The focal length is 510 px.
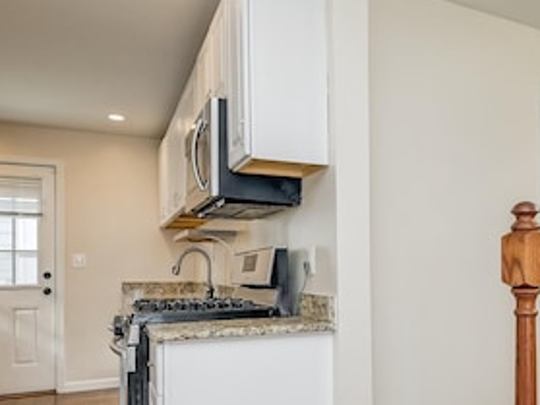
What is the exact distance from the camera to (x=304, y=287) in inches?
88.3

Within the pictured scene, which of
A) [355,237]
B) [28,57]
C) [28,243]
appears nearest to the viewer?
[355,237]

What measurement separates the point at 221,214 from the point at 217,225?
1.46 meters

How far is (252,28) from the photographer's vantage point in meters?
2.05

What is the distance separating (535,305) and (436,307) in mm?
1303

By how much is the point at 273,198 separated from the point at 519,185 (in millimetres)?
1286

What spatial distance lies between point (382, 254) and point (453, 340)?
0.57m

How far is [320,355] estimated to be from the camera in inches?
74.7

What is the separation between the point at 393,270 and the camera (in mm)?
2227

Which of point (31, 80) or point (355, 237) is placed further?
point (31, 80)

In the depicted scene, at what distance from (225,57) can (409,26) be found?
34.0 inches

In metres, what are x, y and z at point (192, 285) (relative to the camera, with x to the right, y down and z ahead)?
(-0.68, 0.83, 5.11)

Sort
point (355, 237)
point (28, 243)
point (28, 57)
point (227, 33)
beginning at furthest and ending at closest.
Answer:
point (28, 243), point (28, 57), point (227, 33), point (355, 237)

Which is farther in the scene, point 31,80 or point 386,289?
point 31,80

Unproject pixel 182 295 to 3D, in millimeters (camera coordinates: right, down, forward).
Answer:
(-773, 923, 5088)

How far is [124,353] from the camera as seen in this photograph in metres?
2.31

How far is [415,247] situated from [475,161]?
1.84 ft

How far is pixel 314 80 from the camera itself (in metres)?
2.07

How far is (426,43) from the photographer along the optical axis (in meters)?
2.43

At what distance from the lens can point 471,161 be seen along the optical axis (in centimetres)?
241

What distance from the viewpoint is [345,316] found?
1.88 meters

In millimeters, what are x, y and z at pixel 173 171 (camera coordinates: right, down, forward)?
(-656, -200, 4083)

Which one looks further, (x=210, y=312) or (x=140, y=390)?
(x=210, y=312)
